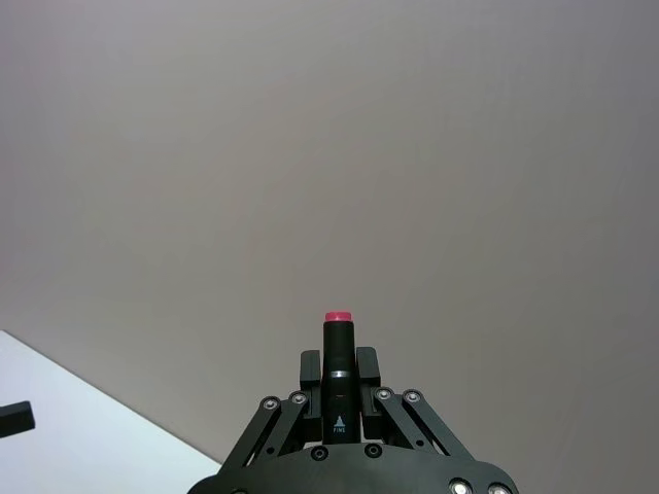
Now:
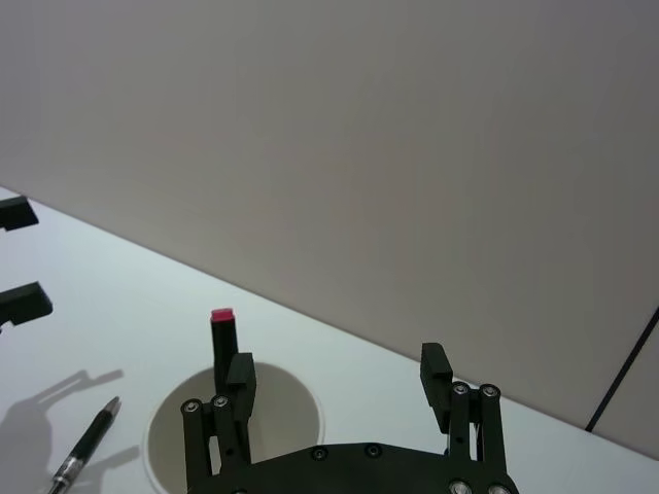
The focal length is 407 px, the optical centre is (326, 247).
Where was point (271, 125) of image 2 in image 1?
[281, 313]
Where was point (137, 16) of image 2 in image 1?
[168, 203]
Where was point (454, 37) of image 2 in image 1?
[459, 269]
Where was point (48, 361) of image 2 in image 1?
out of view
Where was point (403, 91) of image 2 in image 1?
[411, 305]
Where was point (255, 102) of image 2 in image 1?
[268, 291]
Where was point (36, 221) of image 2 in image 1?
[35, 428]
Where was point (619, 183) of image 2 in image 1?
[625, 422]
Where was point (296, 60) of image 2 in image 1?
[311, 262]
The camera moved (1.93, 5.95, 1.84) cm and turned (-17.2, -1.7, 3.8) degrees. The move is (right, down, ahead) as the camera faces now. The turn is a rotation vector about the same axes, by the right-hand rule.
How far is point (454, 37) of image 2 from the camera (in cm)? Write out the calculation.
In image 1: (459, 269)
Lens distortion: small
Corrected for the turn = (459, 269) rotated by (17.2, 1.7, -3.8) degrees = (474, 135)
Parallax in y = 135 - 37 = 98 px
Pixels from centre = 135 - 247 = -112 px
Depth = (focal length * move down - pixels from centre * move ahead) / parallax = (407 * 5.95 - (-112) * 1.84) / 98 = (2421.65 - (-206.08)) / 98 = 2627.73 / 98 = 26.8 cm
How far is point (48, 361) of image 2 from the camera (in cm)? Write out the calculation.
In image 1: out of view, so can't triangulate
Depth ≈ 37.7 cm
